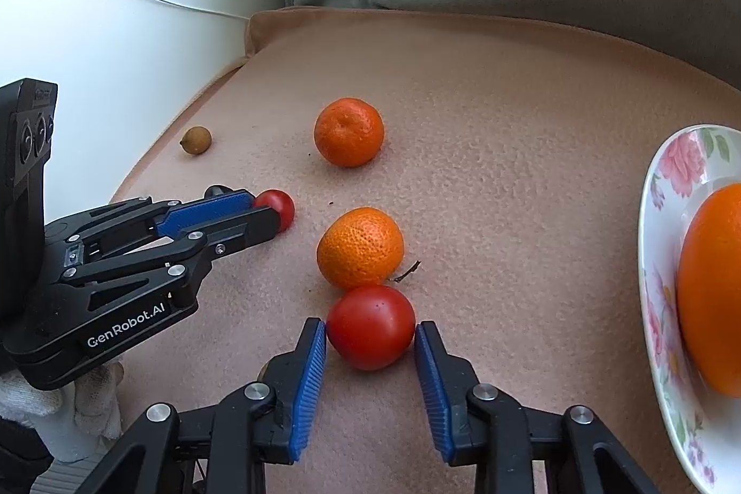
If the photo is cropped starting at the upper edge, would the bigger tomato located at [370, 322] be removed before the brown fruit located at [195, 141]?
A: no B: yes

A: no

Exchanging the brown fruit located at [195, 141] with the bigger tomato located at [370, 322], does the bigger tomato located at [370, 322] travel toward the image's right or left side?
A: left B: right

A: left

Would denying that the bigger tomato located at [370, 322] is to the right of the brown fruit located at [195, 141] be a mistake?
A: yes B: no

A: yes

